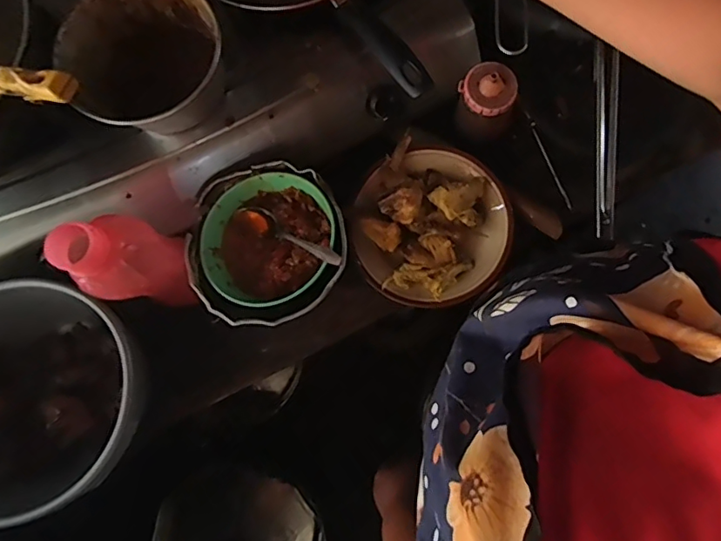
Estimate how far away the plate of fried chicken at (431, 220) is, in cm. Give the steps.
Edges: (408, 132), (408, 306)
True size ≈ 21.3 cm
Size in pixels = 306 - 132 = 174 px
Focal length ≈ 530 px
Depth = focal length * true size / size in pixels = 530 * 21.3 / 174 = 64.9 cm
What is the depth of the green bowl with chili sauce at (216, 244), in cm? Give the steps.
Edges: (199, 237), (336, 237)
True size ≈ 15.9 cm
Size in pixels = 336 - 199 = 137 px
Depth = focal length * true size / size in pixels = 530 * 15.9 / 137 = 61.5 cm
